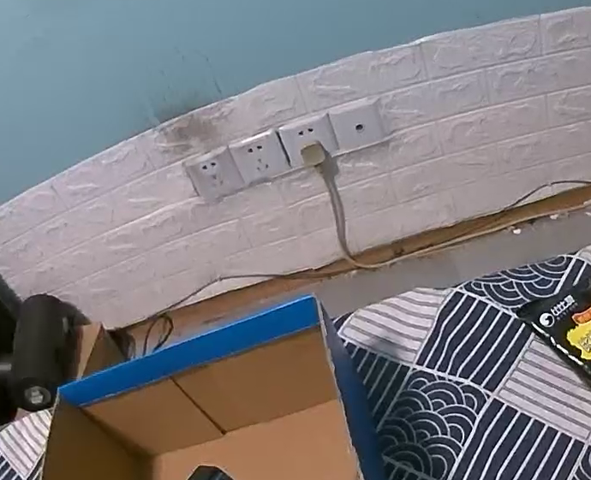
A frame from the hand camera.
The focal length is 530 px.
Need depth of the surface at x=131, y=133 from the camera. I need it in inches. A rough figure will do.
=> It's 33 in away.
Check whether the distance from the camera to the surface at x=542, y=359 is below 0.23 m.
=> nope
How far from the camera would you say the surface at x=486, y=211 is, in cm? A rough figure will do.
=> Around 97 cm.
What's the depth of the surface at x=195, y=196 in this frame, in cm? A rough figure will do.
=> About 93 cm from the camera.
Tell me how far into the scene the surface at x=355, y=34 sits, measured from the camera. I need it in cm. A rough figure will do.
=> Roughly 76 cm from the viewpoint.
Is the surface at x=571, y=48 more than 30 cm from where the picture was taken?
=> yep
